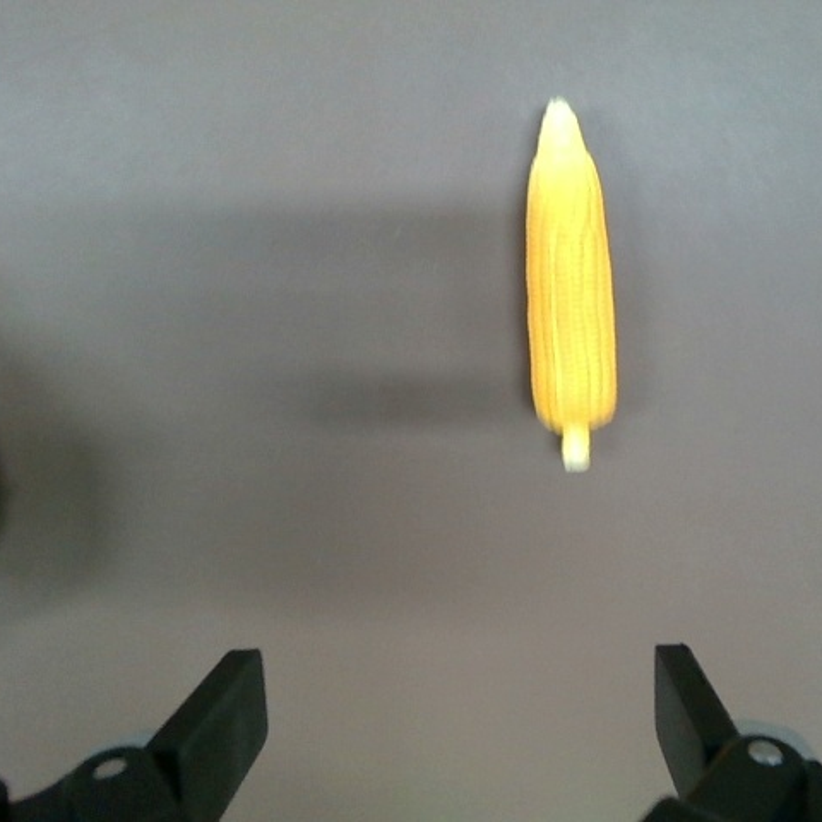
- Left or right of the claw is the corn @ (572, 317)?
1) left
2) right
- 2
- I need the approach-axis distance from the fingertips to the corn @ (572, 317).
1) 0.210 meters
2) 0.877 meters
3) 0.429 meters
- 1
